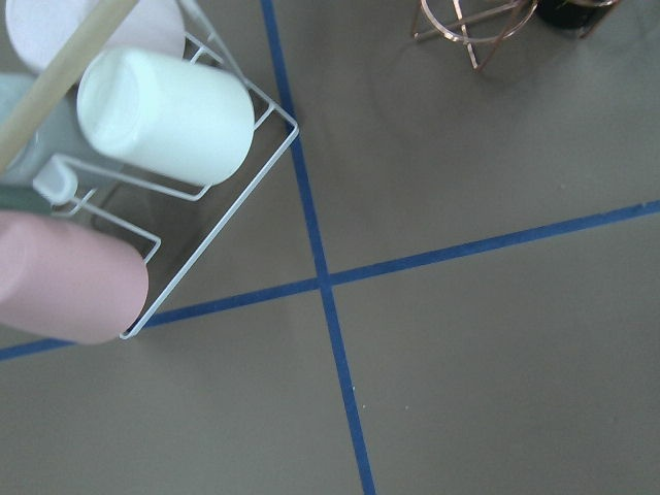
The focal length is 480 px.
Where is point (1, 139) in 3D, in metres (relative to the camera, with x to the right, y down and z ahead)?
(-0.165, -0.056, 0.239)

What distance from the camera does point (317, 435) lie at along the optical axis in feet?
1.307

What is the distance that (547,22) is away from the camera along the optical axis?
39.5cm

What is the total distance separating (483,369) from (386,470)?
0.115 meters

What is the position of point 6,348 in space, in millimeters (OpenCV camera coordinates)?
(-282, 85, 415)

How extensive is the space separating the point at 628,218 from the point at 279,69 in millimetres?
312

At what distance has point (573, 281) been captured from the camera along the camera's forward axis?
389 millimetres

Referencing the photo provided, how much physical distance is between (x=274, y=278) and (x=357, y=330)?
0.267 feet

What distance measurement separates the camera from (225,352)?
40.4 cm

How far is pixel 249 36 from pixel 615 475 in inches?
18.57

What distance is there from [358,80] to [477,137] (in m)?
0.110

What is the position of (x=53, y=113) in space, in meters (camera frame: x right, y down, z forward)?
(-0.149, -0.073, 0.256)

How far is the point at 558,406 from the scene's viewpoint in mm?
388

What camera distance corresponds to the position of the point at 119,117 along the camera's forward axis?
0.256 metres

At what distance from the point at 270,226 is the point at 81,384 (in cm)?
21.1

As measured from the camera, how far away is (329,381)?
0.399 m

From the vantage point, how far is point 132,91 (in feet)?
0.831

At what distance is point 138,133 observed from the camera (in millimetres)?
258
